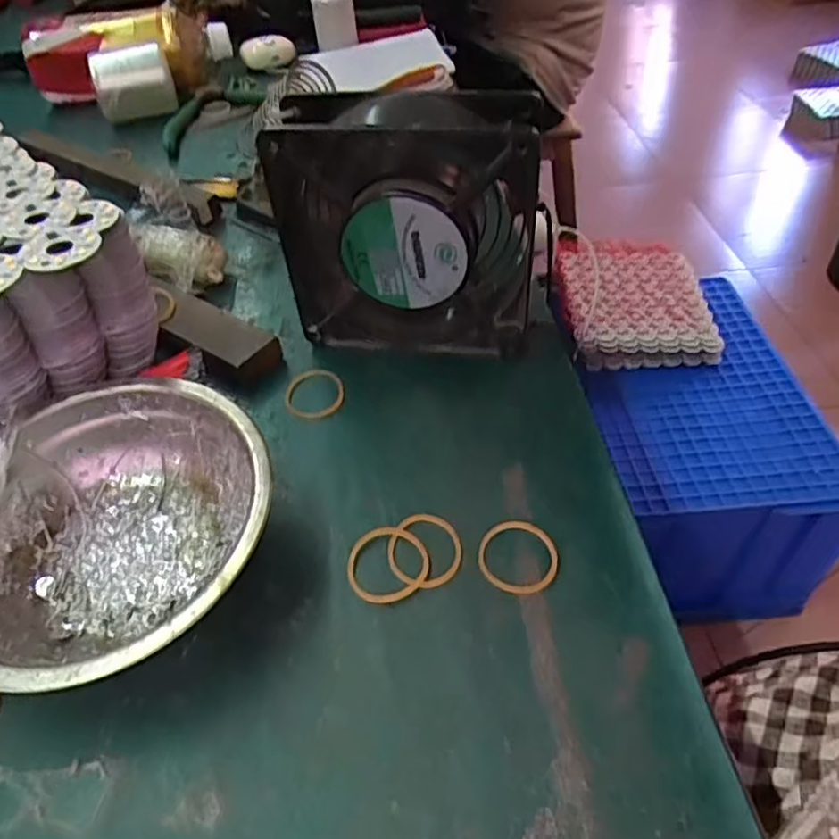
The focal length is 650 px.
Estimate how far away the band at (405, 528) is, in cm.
26.4
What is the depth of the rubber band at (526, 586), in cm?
26.0
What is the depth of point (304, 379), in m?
0.331
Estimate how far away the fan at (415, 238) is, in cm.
32.0
